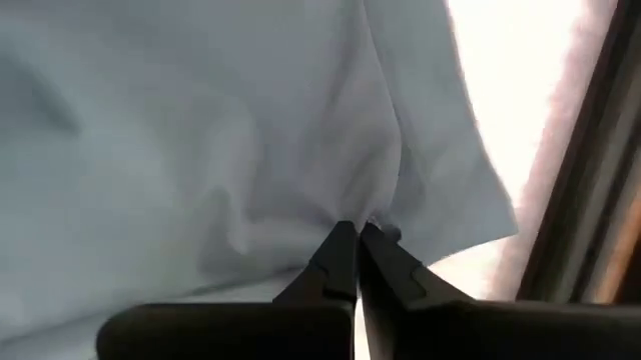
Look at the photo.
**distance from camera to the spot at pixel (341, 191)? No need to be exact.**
12 centimetres

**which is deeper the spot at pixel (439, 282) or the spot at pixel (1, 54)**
The spot at pixel (1, 54)

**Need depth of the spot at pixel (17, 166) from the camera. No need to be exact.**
10 centimetres

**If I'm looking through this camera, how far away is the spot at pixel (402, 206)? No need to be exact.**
13 centimetres

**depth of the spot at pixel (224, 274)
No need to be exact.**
12 centimetres

